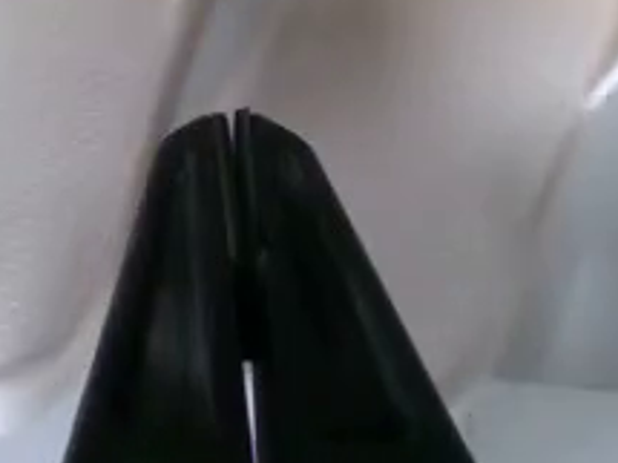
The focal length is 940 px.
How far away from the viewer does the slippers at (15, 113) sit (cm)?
about 17.9 centimeters
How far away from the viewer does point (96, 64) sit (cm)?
about 18.9 centimeters
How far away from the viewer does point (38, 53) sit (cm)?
about 18.8 centimeters
